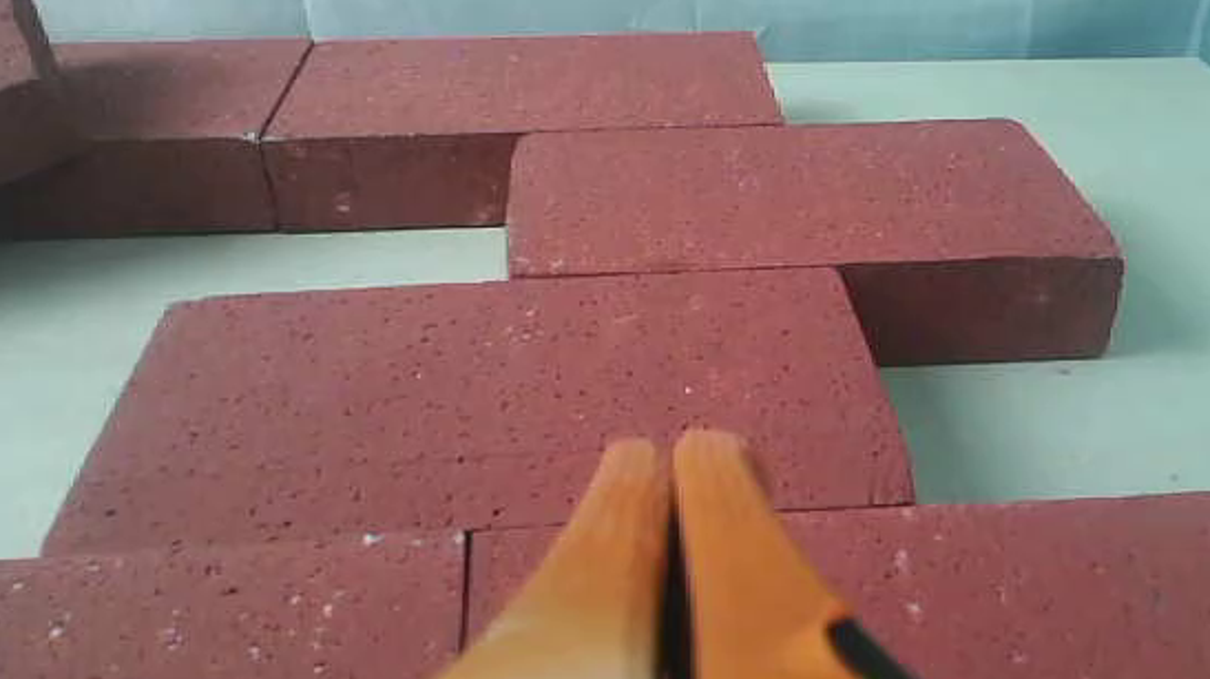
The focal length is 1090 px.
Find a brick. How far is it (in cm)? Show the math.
Location: (512, 394)
Opposite edges: (106, 427), (879, 383)
Apparent size = sqrt((879 - 106)^2 + (427 - 383)^2) = 774 px
True size: about 23.3 cm
Depth = focal length * true size / apparent size = 1090 * 23.3 / 774 = 32.8 cm
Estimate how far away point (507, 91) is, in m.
0.530
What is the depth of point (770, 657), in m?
0.075
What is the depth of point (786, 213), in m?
0.432
